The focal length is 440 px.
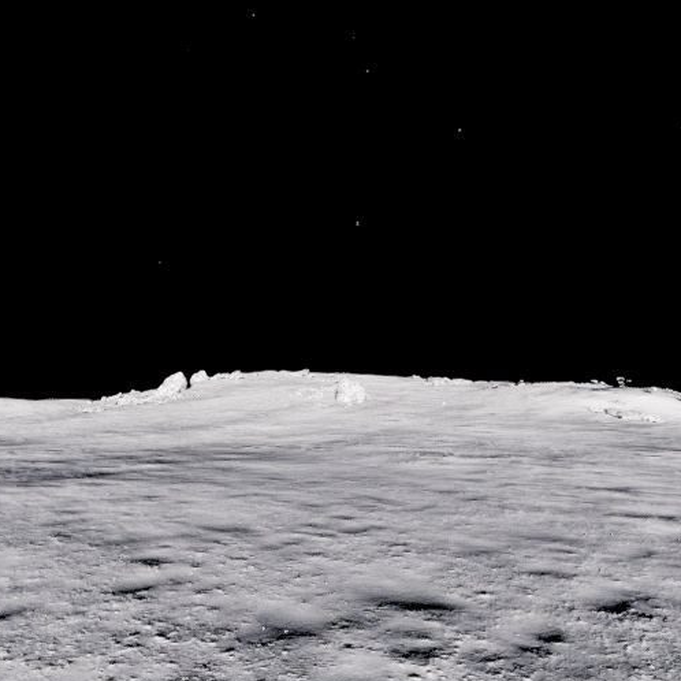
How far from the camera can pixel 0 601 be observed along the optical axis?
496 centimetres

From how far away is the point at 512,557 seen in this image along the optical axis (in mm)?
7192

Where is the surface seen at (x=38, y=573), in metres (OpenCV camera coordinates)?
(-4.13, 3.20, 5.80)

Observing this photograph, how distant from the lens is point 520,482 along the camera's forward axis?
1395 centimetres

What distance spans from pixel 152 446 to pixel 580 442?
76.2 feet

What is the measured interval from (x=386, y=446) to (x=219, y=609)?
60.1 feet

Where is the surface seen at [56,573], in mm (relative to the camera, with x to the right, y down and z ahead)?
(-3890, 3208, 5824)

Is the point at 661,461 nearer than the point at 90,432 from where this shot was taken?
Yes

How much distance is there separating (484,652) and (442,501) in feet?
22.8

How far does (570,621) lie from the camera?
16.6 ft

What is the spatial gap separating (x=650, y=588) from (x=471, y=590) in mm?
2382

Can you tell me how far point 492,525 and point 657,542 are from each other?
2.70m

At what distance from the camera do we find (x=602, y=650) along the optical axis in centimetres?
449

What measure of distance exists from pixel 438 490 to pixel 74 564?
907 cm

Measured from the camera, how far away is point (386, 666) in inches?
158

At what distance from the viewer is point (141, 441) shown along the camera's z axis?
2766 centimetres

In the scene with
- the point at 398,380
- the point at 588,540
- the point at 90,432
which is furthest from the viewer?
the point at 398,380

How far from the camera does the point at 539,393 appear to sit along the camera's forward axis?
41250 millimetres

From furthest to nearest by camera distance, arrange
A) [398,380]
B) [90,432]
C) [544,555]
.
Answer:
[398,380]
[90,432]
[544,555]

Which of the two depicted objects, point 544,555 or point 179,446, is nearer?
point 544,555

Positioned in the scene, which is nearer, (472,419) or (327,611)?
(327,611)

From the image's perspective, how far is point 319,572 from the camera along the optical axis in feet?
20.5

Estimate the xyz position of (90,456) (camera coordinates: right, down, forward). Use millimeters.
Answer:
(-11990, 5612, 20343)
